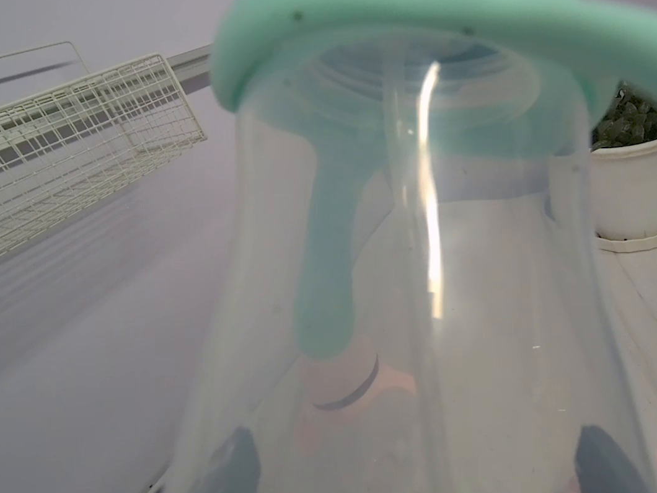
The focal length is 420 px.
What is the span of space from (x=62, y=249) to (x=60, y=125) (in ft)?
0.406

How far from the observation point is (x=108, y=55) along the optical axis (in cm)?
53.4

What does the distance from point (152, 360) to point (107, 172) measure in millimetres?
222

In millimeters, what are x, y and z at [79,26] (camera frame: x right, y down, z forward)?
(-263, -228, 513)

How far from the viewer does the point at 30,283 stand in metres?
0.513

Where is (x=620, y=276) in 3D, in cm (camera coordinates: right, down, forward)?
(36.5, 3.7, 46.3)

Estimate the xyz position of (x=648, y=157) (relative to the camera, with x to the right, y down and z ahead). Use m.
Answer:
(0.373, -0.097, 0.415)

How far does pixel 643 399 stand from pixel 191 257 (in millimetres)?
561

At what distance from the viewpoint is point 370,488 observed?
17.7cm

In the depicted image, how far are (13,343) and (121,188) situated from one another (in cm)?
17.3

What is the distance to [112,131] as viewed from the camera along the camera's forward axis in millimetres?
536

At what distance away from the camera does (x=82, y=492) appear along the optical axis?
0.551 m

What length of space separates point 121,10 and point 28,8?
0.087 m

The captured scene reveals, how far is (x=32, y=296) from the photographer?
0.515 m

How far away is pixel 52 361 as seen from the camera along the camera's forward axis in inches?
20.86

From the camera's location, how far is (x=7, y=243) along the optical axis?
0.495 meters

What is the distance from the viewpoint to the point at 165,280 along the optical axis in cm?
60.6
